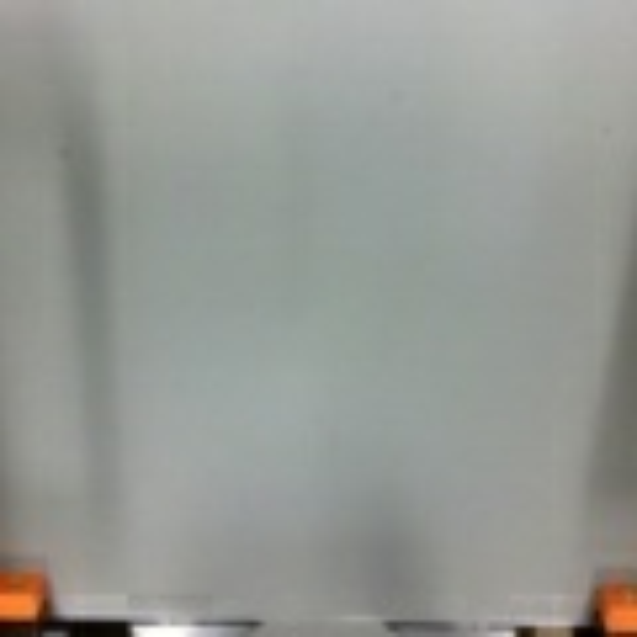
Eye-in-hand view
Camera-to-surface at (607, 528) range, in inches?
Close to 14.4 inches.
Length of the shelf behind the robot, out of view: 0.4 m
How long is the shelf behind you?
0.4 m
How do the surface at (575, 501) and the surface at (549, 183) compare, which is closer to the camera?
The surface at (549, 183) is closer to the camera.
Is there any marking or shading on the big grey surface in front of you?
It has no clear pattern, just soft darker smudges or shadows and a few tiny dark specks.
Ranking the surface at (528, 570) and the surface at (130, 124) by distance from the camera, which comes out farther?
The more distant is the surface at (528, 570).
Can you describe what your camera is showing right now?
I see a plain, blurry grey surface filling almost the whole view, with an orange piece in each bottom corner and some dark and bright patches along the bottom edge.
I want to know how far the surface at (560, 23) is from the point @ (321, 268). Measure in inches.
approx 4.9 inches
